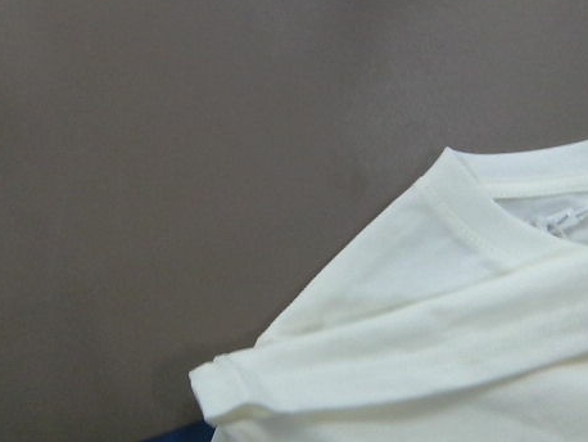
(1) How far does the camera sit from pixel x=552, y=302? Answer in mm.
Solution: From the lens, pixel x=552, y=302 is about 277 millimetres away.
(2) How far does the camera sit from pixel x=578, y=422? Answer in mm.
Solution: From the lens, pixel x=578, y=422 is about 259 millimetres away.
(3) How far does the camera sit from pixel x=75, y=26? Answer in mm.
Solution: From the lens, pixel x=75, y=26 is about 325 millimetres away.
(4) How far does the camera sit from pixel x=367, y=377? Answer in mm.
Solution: From the lens, pixel x=367, y=377 is about 258 millimetres away.
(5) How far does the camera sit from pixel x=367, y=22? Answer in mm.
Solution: From the lens, pixel x=367, y=22 is about 333 millimetres away.
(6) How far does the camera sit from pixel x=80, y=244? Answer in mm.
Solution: From the lens, pixel x=80, y=244 is about 280 millimetres away.
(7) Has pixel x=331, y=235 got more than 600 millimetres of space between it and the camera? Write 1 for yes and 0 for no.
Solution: 0
